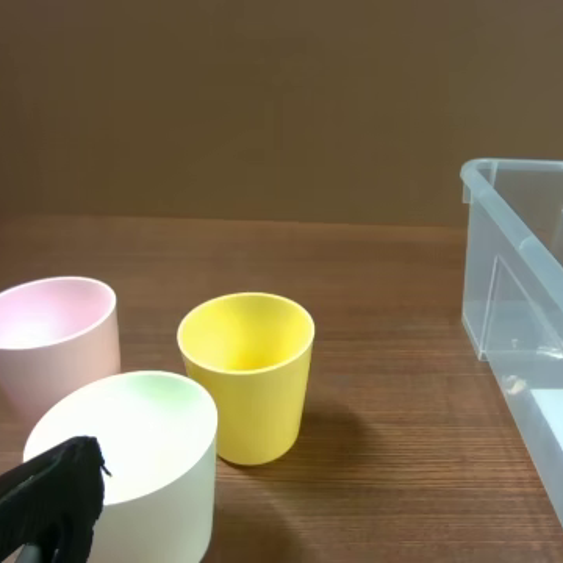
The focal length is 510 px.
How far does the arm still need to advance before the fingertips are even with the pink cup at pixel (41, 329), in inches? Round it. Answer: 8
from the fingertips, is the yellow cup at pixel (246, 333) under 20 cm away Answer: no
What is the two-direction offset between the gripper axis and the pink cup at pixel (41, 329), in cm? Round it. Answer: 19 to the left / 9 down
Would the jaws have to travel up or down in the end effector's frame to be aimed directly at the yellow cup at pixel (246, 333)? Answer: down
